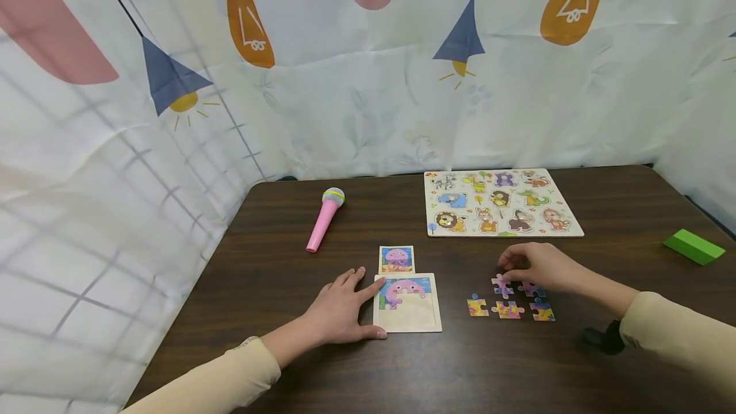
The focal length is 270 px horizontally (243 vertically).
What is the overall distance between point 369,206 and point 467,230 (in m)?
0.228

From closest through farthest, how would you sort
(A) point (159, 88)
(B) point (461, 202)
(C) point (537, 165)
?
(A) point (159, 88) < (B) point (461, 202) < (C) point (537, 165)

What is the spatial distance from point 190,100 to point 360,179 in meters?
0.407

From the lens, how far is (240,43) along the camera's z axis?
0.494 metres

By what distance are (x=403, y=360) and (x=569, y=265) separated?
28.3cm

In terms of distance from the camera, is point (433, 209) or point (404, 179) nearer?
point (433, 209)

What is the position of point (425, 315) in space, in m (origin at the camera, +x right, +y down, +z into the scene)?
(0.076, 0.197, 0.437)

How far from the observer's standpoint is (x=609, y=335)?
342 mm

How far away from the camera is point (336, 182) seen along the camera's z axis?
28.62 inches

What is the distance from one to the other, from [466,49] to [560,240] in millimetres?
432

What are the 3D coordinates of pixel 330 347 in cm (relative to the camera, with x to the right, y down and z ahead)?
(-7.7, 24.8, 42.5)

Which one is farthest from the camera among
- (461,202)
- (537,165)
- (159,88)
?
(537,165)

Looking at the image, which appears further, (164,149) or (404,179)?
(404,179)

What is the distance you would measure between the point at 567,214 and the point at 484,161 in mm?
230

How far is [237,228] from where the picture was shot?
627mm

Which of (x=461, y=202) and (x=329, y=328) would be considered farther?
(x=461, y=202)

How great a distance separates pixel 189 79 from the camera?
50.6 centimetres

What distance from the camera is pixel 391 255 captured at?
53.3cm

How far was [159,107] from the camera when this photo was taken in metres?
0.455

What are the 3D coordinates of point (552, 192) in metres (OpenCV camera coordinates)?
(0.392, -0.036, 0.604)

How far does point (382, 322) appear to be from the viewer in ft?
1.428

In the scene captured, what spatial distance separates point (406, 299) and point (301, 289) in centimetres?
19.0

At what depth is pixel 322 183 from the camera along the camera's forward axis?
723 millimetres
